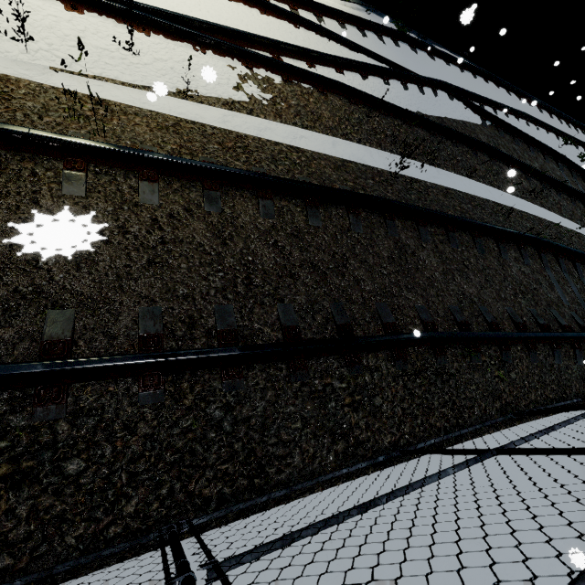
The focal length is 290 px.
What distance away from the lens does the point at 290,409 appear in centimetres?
261

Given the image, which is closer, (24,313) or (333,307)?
(24,313)

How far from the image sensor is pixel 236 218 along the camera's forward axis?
3322 millimetres

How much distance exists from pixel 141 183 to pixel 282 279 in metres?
1.74

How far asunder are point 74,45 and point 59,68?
42 cm

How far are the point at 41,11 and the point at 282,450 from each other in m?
5.56

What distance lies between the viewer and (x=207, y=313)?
2.69 m

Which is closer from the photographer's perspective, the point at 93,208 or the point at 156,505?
the point at 156,505

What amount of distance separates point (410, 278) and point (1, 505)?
4.38m

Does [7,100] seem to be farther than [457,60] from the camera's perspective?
No

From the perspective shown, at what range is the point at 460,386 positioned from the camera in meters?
3.61

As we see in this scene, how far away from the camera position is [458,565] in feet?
8.93

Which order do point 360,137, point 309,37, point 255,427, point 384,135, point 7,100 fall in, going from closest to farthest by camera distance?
point 255,427 → point 7,100 → point 360,137 → point 384,135 → point 309,37

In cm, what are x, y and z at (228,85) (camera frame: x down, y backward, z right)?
(-314, -443, -98)

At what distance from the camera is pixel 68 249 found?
1.70 feet

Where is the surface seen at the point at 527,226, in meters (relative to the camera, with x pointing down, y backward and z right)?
(-1.52, -6.72, 5.41)

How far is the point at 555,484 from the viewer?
3.66m

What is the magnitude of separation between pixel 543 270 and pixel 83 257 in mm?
7757

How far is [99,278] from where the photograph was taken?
96.3 inches

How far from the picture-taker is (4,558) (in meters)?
1.65

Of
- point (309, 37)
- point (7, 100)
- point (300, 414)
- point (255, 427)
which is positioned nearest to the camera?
point (255, 427)

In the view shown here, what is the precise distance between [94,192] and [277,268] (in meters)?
1.89

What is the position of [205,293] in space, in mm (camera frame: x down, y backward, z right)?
(13, -2764, -825)
